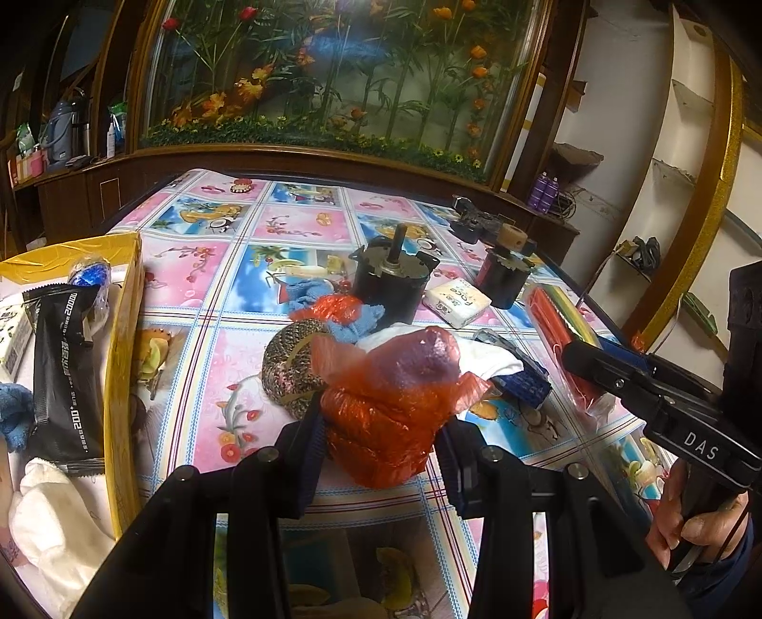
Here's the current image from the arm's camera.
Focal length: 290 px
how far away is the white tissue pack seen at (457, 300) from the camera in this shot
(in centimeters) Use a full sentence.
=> Seen from the camera, the white tissue pack seen at (457, 300) lies at a depth of 28.1 centimeters.
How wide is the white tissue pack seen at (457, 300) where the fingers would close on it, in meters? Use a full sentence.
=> A grasp on the white tissue pack seen at (457, 300) requires a jaw opening of about 0.052 meters.
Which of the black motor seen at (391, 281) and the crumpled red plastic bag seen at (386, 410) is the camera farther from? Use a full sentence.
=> When the black motor seen at (391, 281) and the crumpled red plastic bag seen at (386, 410) are compared by camera distance, the farther is the black motor.
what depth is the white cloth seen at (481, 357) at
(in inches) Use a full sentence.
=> From where the picture was taken, the white cloth seen at (481, 357) is about 5.9 inches away.
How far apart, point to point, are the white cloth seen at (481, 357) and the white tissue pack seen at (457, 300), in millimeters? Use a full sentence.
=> The real-world distance between the white cloth seen at (481, 357) and the white tissue pack seen at (457, 300) is approximately 137 millimeters.
